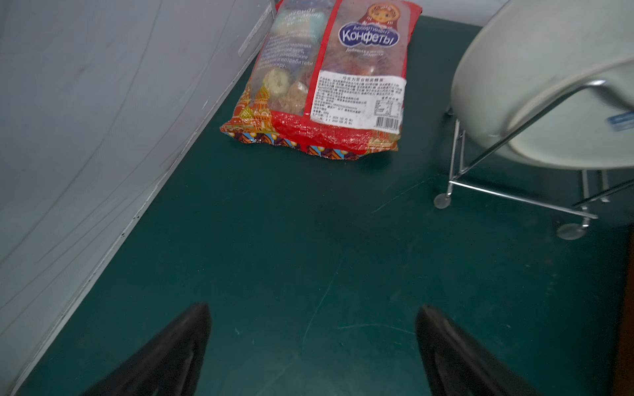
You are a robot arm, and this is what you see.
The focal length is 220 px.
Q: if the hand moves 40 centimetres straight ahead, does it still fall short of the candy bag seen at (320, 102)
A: nope
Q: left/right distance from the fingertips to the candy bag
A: 0.8 centimetres right
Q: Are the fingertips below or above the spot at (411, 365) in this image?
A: above
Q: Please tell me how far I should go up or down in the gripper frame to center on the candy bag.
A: 5.9 centimetres up
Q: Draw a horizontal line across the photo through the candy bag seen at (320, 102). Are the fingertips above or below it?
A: below
